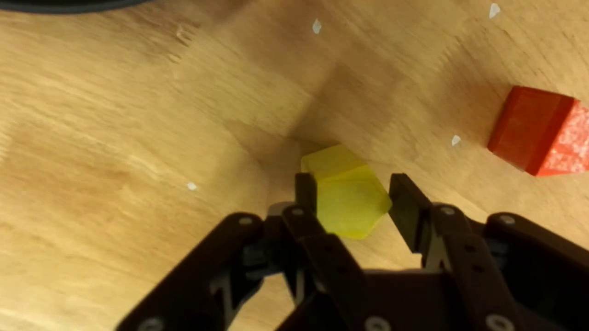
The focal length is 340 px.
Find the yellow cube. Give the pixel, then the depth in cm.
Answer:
[351, 208], 15.8 cm

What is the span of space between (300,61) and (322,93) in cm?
2.0

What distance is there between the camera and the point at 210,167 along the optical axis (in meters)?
0.186

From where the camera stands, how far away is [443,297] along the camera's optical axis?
0.285ft

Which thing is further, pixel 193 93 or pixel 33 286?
pixel 33 286

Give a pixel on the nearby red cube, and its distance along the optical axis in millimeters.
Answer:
[536, 131], 173 millimeters

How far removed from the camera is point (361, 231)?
16.4cm

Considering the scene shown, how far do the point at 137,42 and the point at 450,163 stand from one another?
0.604 ft

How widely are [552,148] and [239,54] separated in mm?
159

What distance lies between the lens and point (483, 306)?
7.3 centimetres

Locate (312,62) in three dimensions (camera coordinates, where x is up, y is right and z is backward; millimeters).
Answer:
(53, 8, -171)

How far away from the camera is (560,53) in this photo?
18.8cm

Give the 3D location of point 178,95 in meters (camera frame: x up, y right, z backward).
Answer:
(0.036, -0.059, -0.169)

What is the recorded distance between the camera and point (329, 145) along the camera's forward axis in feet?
0.627

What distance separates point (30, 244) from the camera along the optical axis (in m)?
0.189

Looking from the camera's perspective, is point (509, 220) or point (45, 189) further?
point (45, 189)

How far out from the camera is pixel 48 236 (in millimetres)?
189

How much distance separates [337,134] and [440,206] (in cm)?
7.5
